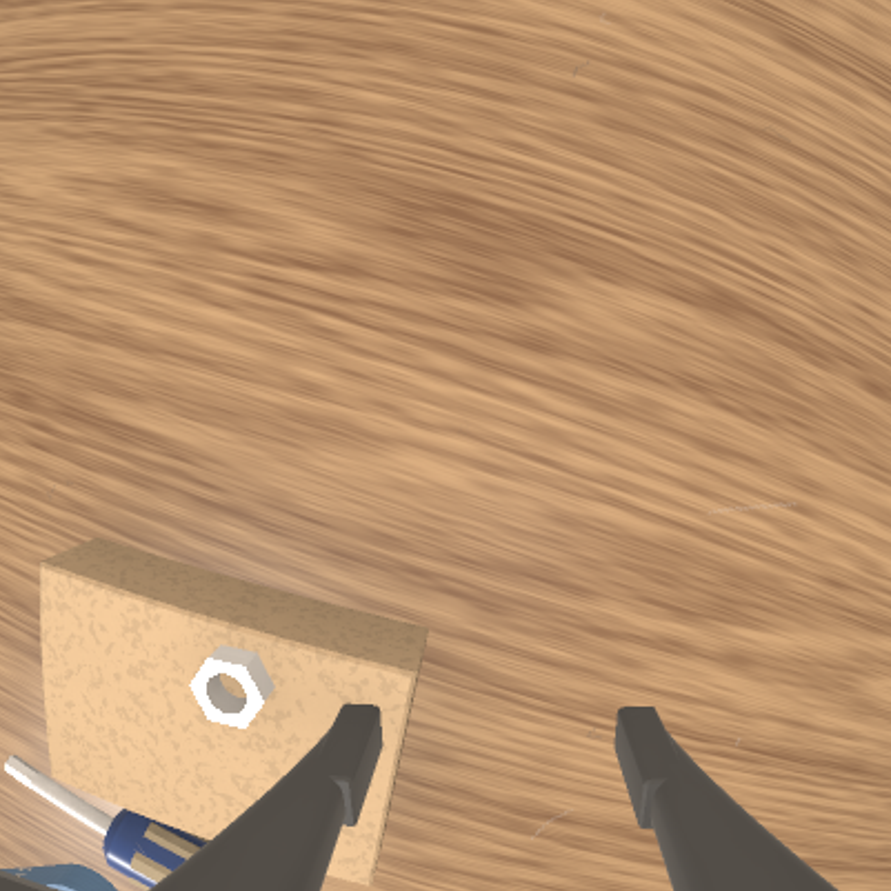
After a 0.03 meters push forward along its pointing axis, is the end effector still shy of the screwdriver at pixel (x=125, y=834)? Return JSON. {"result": false}
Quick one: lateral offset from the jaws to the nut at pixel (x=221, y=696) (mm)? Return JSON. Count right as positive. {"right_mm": -52}
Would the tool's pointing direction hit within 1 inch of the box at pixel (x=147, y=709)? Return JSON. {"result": false}
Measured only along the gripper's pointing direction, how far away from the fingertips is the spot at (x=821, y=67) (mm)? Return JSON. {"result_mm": 25}
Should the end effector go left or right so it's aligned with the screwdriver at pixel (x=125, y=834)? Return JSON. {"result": "left"}
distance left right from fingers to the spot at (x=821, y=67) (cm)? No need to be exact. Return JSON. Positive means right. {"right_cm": 7}
